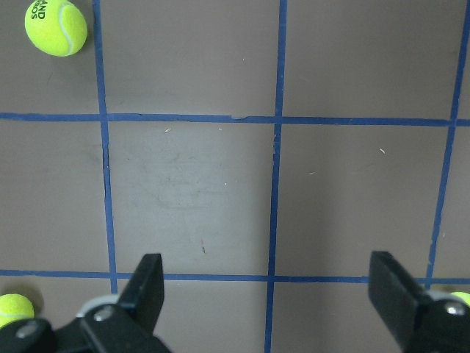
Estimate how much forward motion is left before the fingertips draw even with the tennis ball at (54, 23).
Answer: 26.3 cm
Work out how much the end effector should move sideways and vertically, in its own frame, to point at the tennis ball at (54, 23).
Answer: Left by 22.9 cm and up by 15.9 cm
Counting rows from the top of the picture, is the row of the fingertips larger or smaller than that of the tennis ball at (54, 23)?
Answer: Larger
